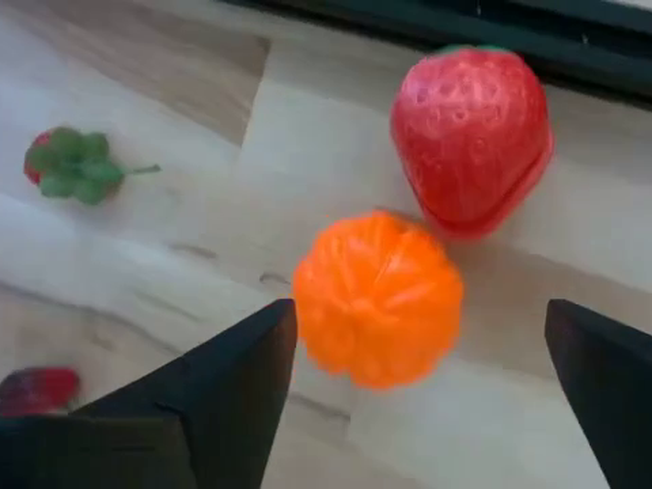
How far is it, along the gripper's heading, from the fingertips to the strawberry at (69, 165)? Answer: 6.1 cm.
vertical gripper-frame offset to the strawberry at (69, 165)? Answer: Up by 2.6 cm.
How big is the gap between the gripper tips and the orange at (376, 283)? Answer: 1.8 cm.
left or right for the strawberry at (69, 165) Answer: Left.
